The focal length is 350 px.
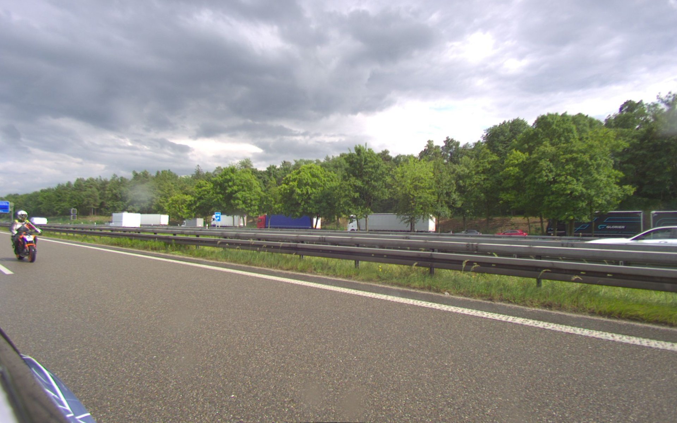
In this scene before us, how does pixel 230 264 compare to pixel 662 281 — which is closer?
pixel 662 281

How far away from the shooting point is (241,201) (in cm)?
5949

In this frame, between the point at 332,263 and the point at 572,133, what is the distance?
32.5 m

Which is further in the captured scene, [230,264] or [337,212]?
[337,212]

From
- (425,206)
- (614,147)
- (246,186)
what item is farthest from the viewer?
(246,186)

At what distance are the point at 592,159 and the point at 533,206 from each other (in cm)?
717

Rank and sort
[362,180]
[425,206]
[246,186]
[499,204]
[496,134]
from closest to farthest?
[499,204], [362,180], [425,206], [246,186], [496,134]

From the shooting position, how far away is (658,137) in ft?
155

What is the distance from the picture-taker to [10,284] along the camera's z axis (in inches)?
313

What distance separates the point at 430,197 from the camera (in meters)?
40.8

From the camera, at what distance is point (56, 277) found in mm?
8723

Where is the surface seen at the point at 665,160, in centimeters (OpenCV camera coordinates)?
(4233, -611, 4479)

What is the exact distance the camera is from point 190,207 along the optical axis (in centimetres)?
6748

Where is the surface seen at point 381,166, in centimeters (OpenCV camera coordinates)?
(611, -547, 4469)

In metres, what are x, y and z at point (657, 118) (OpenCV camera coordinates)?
(53.31, -14.67, 57.93)

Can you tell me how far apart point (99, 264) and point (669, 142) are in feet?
202

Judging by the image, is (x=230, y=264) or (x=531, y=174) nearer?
(x=230, y=264)

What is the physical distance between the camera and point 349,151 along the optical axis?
46392 millimetres

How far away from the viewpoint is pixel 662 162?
45.3 metres

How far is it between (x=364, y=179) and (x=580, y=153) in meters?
22.9

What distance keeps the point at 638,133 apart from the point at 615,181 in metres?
27.3

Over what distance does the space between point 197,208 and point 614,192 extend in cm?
6158

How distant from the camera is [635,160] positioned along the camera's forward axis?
160 ft
